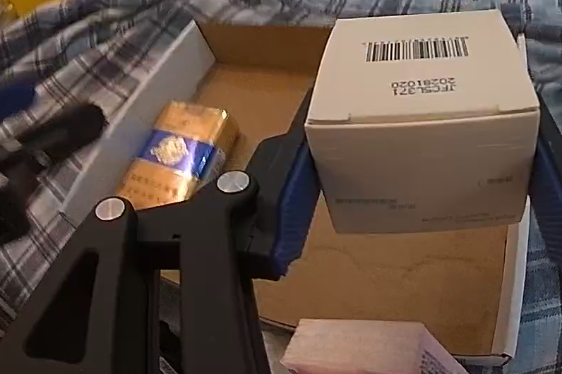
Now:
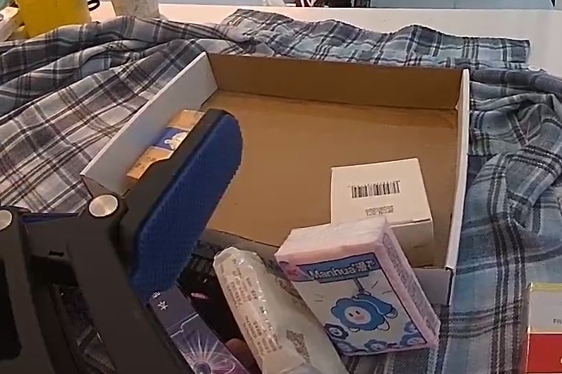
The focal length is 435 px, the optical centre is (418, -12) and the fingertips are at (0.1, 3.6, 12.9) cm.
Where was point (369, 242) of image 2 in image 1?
[402, 373]
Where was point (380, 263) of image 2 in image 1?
out of view
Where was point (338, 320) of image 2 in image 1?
out of view
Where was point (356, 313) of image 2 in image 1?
out of view
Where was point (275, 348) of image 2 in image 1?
out of view
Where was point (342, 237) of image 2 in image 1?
[366, 356]
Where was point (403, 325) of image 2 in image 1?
out of view
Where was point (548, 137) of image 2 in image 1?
out of view
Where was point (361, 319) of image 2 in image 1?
out of view
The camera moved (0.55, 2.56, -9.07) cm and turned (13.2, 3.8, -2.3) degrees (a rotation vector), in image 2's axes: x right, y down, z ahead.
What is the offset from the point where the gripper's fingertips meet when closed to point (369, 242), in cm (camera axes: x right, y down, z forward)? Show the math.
In image 1: (402, 373)
Lens distortion: too large to triangulate
Estimated depth ≈ 15.1 cm
Right of the camera ≈ -2.0 cm
Down from the camera ≈ 10.1 cm
Offset = (right, down, depth) − fingertips = (-2.0, 10.1, 15.1) − (0.1, 3.6, 12.9) = (-2.1, 6.5, 2.2) cm
Would the fingertips close on that exact spot? no
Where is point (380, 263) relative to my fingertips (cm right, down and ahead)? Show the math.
In image 1: out of view, so can't triangulate
Estimated depth ≈ 14.8 cm
Right of the camera ≈ -1.5 cm
Down from the camera ≈ 11.0 cm
Offset = (right, down, depth) − fingertips = (-1.5, 11.0, 14.8) − (0.1, 3.6, 12.9) = (-1.6, 7.4, 1.9) cm
Would the fingertips close on that exact spot? no
